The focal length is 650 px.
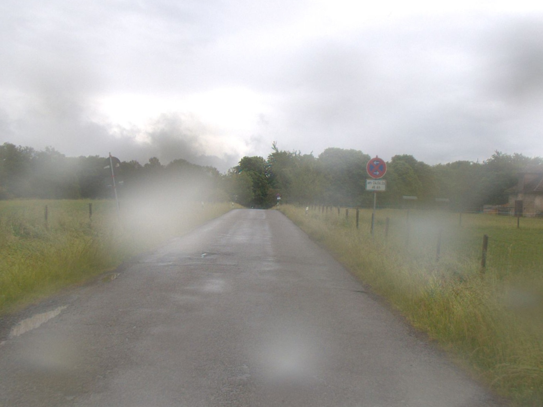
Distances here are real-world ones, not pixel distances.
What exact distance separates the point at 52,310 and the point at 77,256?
12.5ft

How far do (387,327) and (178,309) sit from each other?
2.88 meters

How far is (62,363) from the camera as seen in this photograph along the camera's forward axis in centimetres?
616

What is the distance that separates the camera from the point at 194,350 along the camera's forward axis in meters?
6.68

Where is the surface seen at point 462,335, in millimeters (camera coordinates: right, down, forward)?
(2214, 1468, 7553)

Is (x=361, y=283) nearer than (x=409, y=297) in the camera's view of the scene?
No

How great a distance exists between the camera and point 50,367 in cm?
609

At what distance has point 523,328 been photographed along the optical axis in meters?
6.37

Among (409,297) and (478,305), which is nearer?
(478,305)

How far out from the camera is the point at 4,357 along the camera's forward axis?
6.51m

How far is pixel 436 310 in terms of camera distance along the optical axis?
30.3ft

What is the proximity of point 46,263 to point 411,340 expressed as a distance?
660cm

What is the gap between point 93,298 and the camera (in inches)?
398

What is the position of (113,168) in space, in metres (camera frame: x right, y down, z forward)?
(-5.08, -1.07, 21.17)

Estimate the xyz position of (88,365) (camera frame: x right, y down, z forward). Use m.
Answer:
(-1.67, 1.42, 6.03)

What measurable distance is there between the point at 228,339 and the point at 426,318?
10.5 ft

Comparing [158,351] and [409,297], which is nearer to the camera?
[158,351]

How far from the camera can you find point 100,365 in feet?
19.9

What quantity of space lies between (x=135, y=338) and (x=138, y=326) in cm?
70

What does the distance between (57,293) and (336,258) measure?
8.92 metres

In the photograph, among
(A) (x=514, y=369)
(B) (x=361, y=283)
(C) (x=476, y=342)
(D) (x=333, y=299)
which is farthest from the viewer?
(B) (x=361, y=283)

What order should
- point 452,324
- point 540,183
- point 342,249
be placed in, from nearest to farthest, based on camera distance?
point 452,324 < point 342,249 < point 540,183

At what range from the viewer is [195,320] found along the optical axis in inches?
325
